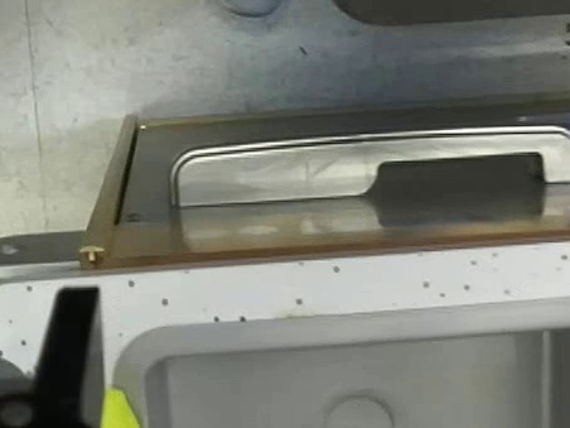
farthest of the surface at x=40, y=282 and the surface at x=391, y=66 - the surface at x=391, y=66
the surface at x=188, y=225 distance to camera - 47.8 cm
distance the surface at x=188, y=225 to the surface at x=544, y=226 - 17.6 cm
range the surface at x=428, y=298 to the surface at x=465, y=302 - 1.7 cm
the surface at x=491, y=144 or the surface at x=428, y=298 nearer camera - the surface at x=428, y=298
the surface at x=465, y=302 depth - 42.8 cm
lens-to-surface at x=544, y=226 distance - 46.5 cm
